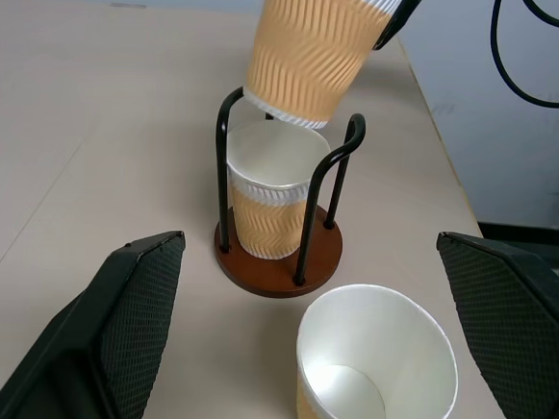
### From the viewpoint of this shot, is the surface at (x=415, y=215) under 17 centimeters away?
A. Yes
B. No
B

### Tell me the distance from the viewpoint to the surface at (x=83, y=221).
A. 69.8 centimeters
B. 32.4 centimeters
B

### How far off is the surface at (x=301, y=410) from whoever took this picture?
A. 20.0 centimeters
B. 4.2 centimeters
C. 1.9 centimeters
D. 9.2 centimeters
A

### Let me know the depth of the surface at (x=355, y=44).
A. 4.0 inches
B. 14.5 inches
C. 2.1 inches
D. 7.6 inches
D

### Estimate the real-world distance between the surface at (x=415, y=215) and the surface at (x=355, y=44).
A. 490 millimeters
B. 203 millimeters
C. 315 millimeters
B

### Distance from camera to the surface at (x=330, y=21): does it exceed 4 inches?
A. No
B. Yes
B

